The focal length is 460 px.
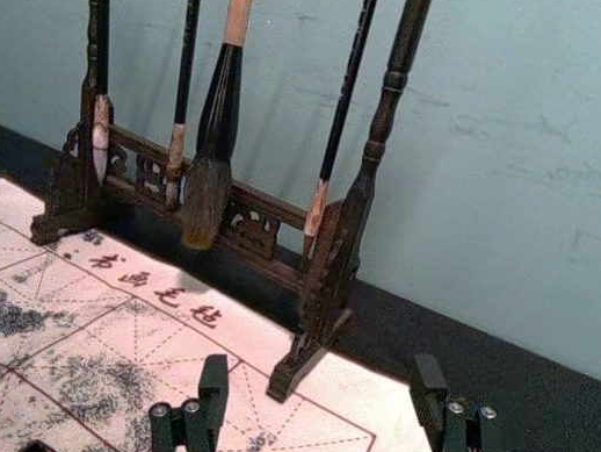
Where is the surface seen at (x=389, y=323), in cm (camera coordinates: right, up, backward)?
(7.6, -8.3, -39.1)

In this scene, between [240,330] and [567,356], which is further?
[567,356]

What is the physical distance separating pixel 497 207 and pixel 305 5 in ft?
0.780

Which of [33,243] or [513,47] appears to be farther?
[33,243]

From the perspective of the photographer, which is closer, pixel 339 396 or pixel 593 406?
pixel 339 396

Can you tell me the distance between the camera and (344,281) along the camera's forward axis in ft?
1.012

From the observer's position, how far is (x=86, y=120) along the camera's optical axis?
37.9 cm

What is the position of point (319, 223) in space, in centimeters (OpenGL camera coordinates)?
(1.2, 0.1, -28.9)

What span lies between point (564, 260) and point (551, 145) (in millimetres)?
93

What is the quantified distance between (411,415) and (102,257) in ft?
0.914

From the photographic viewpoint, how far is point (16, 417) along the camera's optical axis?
24.6cm

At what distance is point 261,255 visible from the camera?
0.332m

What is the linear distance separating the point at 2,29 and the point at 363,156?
539 mm

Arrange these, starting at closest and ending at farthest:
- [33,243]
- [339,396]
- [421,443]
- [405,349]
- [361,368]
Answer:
1. [421,443]
2. [339,396]
3. [361,368]
4. [405,349]
5. [33,243]

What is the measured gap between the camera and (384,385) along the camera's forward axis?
1.062 ft

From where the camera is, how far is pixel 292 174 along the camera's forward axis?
0.449 meters

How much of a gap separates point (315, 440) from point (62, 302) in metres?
0.207

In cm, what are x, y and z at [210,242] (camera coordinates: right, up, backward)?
(-6.5, -1.2, -33.2)

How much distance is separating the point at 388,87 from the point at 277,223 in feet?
0.395

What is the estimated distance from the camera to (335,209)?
0.283 m

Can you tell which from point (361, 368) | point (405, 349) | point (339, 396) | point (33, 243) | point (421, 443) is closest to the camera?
point (421, 443)

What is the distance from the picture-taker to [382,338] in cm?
37.2

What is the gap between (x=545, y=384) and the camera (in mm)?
356
